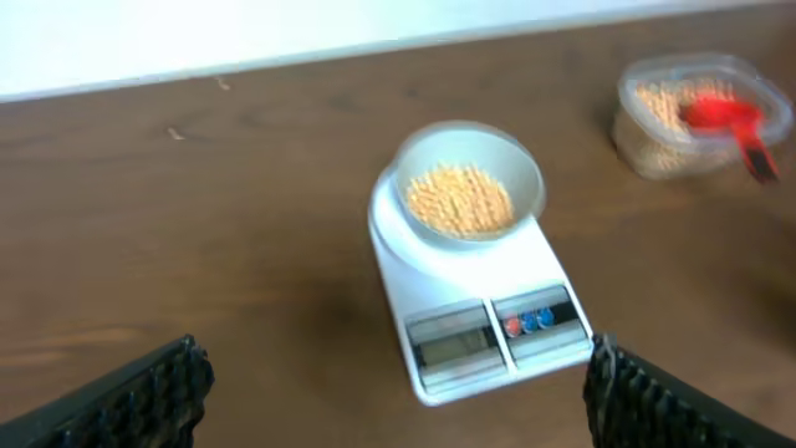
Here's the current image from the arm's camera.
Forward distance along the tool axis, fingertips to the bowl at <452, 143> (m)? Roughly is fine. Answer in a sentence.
To be level with the bowl at <452, 143>, the gripper must still advance 0.29 metres.
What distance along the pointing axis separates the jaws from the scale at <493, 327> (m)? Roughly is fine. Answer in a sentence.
Ignoring sideways offset, the scale is ahead of the fingertips along the gripper's pointing direction by 0.19 metres.
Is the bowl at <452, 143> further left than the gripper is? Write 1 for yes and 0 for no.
0
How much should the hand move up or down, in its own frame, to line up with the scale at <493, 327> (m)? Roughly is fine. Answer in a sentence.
The up/down offset of the scale at <493, 327> from the tool axis, in the gripper's own frame, is 0.15 metres down.
